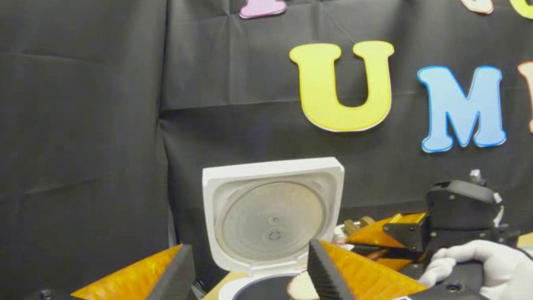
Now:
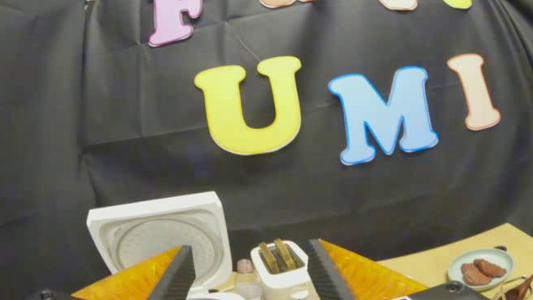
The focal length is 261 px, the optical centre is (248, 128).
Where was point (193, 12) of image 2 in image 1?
out of view
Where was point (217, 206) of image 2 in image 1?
[339, 170]
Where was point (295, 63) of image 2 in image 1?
[389, 48]
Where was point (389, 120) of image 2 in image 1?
[467, 114]
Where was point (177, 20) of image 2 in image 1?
out of view
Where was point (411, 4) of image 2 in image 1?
[488, 8]
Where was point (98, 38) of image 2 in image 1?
[182, 5]
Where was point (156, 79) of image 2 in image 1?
[247, 50]
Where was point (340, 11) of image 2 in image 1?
[427, 6]
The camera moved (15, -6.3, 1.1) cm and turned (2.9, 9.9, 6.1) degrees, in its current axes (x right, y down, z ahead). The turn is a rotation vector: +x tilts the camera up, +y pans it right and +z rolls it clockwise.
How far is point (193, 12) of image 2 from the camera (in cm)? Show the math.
Match in image 1: out of view, so can't triangulate
Depth by eye ≈ 92.4 cm
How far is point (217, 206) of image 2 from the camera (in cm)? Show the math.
Match in image 1: (339, 170)
Lens distortion: too large to triangulate
Depth by eye ≈ 45.3 cm
